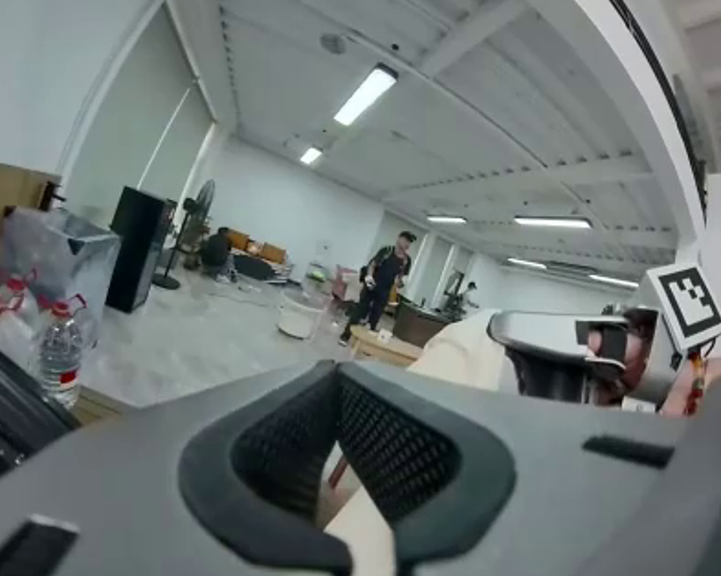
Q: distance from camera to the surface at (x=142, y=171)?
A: 237.2 centimeters.
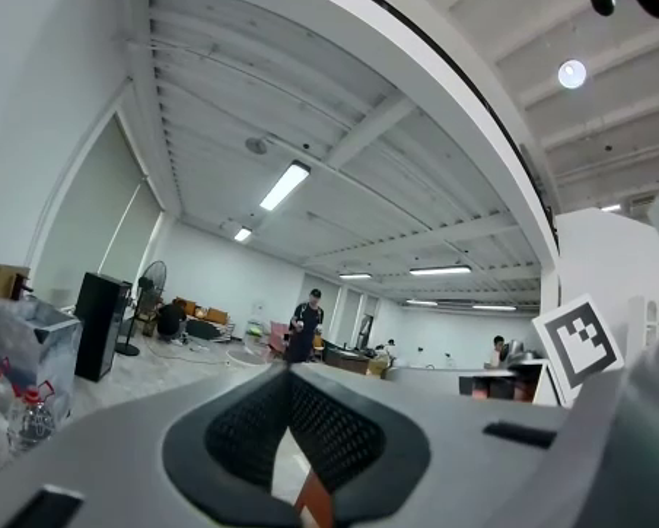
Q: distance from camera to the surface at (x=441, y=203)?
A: 252.3 centimeters.
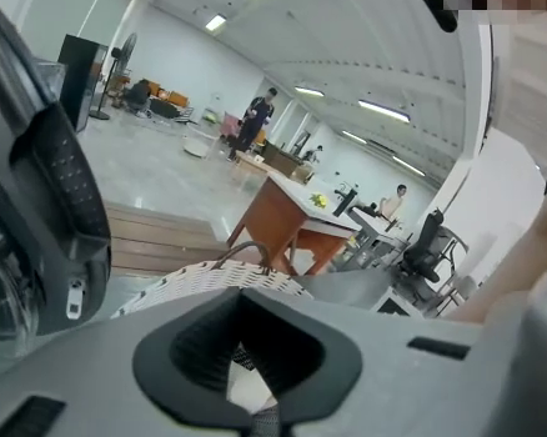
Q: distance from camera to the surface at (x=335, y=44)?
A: 241.0 centimeters.
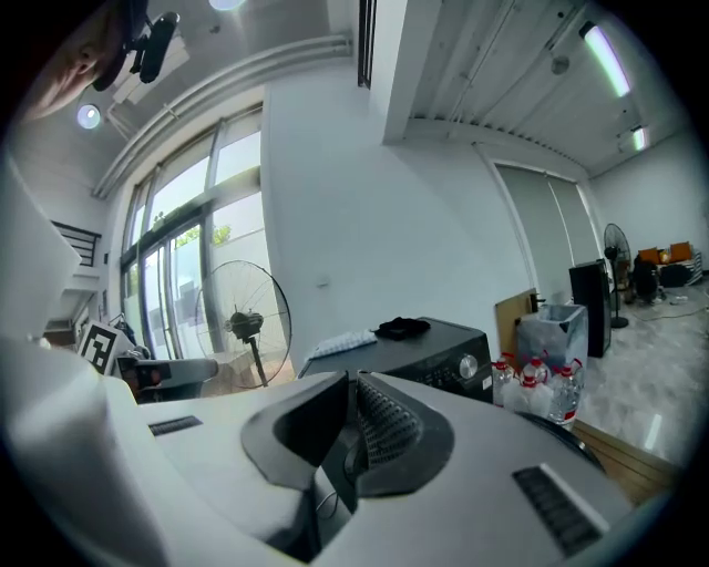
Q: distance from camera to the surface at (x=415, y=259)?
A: 119.9 centimeters.
